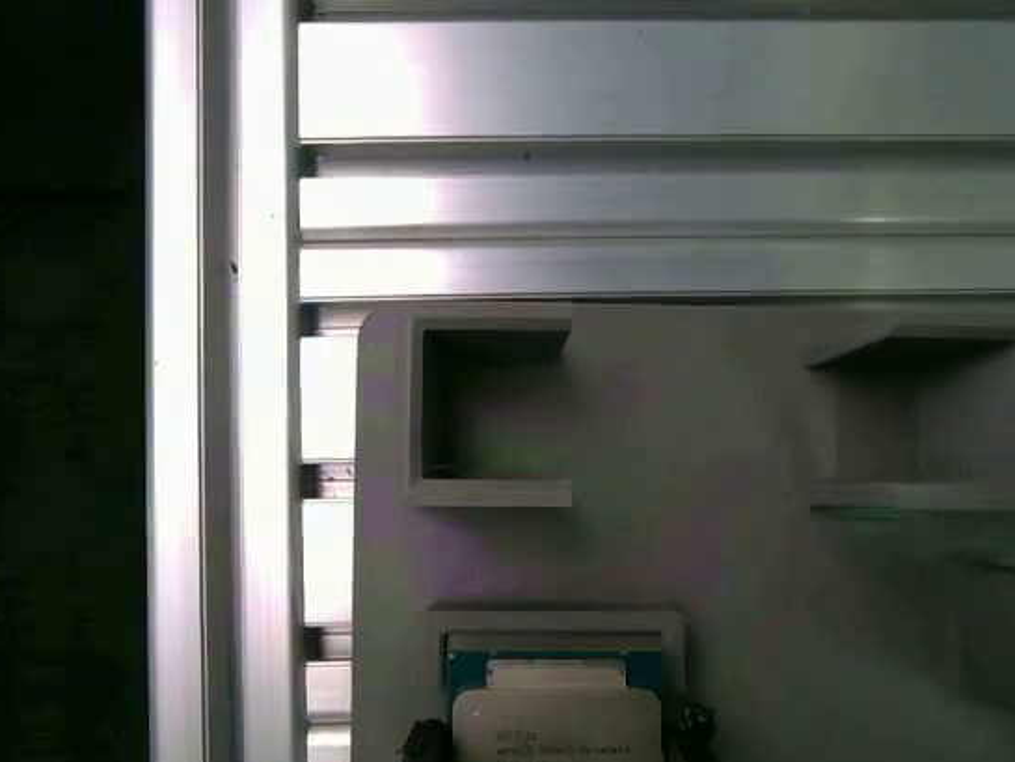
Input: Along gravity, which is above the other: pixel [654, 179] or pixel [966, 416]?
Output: Pixel [966, 416]
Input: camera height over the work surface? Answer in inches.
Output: Roughly 7.2 inches
